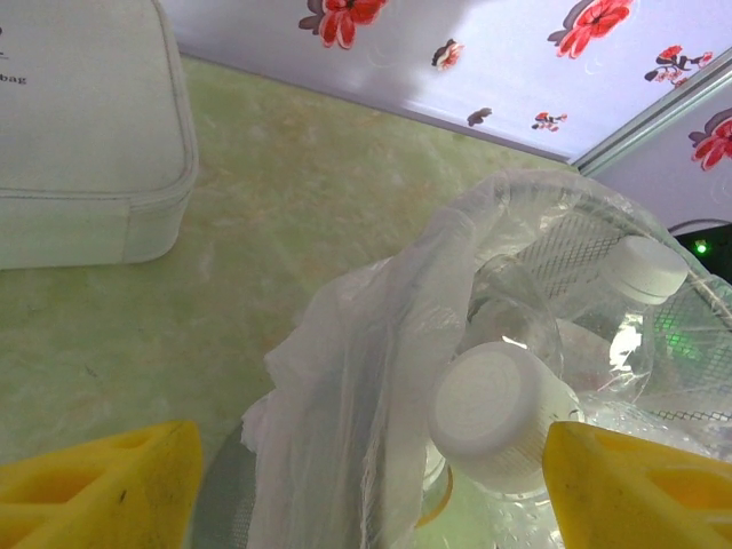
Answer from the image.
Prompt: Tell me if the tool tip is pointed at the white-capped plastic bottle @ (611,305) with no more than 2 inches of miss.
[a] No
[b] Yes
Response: [a]

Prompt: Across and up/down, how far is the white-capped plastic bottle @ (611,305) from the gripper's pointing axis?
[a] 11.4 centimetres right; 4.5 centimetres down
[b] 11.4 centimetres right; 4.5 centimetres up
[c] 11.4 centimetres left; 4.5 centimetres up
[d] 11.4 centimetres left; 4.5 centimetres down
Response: [a]

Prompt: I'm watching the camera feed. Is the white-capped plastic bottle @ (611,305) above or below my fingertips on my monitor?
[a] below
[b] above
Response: [b]

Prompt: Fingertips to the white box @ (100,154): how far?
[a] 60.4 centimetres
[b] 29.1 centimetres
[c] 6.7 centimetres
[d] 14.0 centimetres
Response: [b]

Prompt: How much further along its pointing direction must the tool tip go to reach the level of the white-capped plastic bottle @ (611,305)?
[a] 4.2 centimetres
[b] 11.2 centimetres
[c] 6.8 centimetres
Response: [b]

